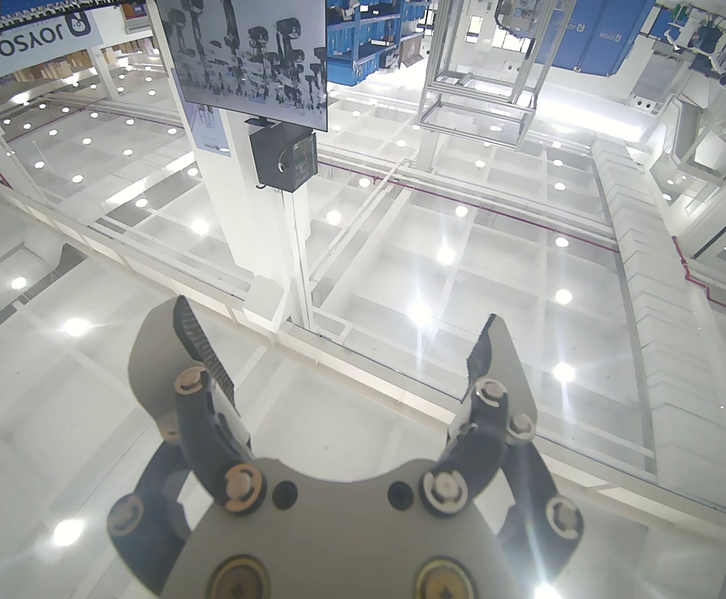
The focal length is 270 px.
Give the depth of the surface at x=346, y=108 relative to the camera. Measure in feet. Digits only.

19.7

Depth estimate for the surface at x=488, y=215, please. Measure in feet. Digits only.

14.3

From the camera, how far is the surface at x=322, y=112 (feet)? Digits only.

4.2

Range to the surface at x=189, y=21 (feet)? Digits only.

4.0

the camera and the surface at x=488, y=304 less than 20 ft apart? Answer yes or no.

yes

Any idea how far the surface at x=488, y=304 is from the surface at x=523, y=311 (feet)? Digits only.

1.4

Ranking the surface at x=523, y=311 and the surface at x=548, y=405 by distance from the camera, which comes out farther?

surface at x=523, y=311

